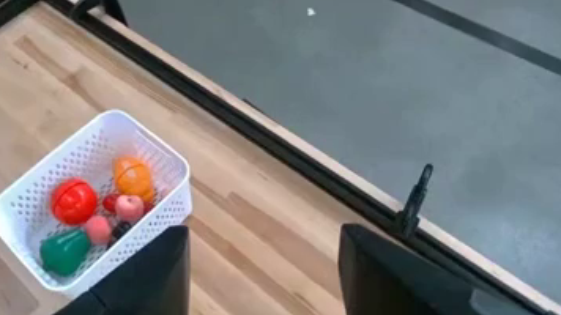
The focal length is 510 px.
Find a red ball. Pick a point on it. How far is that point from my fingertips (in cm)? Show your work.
Where the fingertips would meet: pixel (272, 246), depth ≈ 10.9 cm
Red ball: pixel (74, 197), depth ≈ 59.7 cm
Ahead = object depth - fingertip depth = 59.7 - 10.9 = 48.8 cm
Right of the fingertips ≈ -18.4 cm
Down from the fingertips ≈ 2.6 cm
Total distance = sqrt(ahead^2 + right^2 + down^2) = sqrt(48.8^2 + (-18.4)^2 + 2.6^2) = 52.2 cm
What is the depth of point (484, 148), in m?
1.662
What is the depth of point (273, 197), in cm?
62.5
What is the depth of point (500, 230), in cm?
150.3
